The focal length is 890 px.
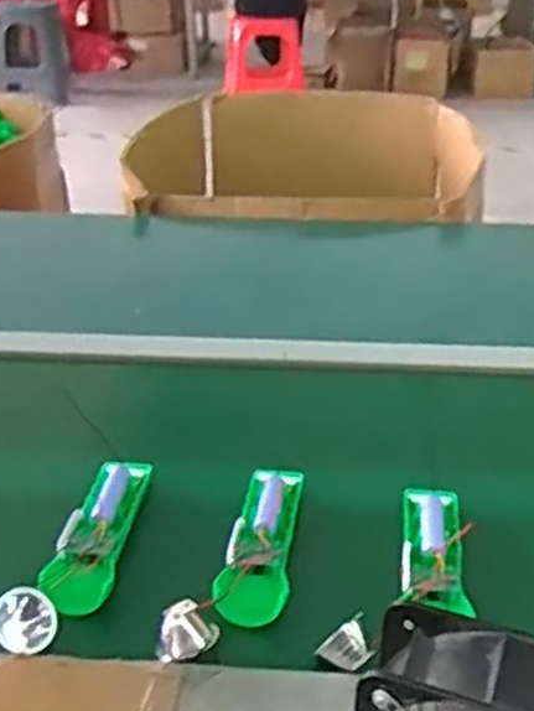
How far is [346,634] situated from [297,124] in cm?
113.9

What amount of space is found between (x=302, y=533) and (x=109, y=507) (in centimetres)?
14.7

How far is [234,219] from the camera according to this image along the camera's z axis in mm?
1191

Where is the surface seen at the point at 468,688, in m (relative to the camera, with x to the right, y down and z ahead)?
(0.091, 0.150, 0.401)

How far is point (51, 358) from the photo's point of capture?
34.22 inches

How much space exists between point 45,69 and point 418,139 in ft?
4.955

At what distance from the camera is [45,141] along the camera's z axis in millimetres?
1354

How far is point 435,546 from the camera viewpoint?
0.639m

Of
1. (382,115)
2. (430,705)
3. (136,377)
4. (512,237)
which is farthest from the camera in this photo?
(382,115)

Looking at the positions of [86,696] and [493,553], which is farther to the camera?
[493,553]

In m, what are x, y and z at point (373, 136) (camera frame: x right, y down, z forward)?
(0.186, -0.381, 1.550)

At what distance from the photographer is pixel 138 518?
28.14 inches

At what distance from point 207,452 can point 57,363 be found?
0.192 m

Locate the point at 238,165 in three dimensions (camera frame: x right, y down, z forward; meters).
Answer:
(-0.049, -0.332, 1.559)

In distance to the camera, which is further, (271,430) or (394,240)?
(394,240)

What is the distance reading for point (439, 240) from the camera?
46.06 inches

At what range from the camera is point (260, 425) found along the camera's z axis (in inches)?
31.58

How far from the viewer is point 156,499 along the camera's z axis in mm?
729

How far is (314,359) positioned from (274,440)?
0.160 meters

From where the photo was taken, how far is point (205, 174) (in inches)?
58.22

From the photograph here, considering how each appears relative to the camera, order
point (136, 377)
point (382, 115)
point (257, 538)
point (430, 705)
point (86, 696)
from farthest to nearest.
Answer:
point (382, 115) > point (136, 377) > point (257, 538) > point (86, 696) > point (430, 705)

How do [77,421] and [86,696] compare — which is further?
[77,421]

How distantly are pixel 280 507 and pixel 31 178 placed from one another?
2.693 feet
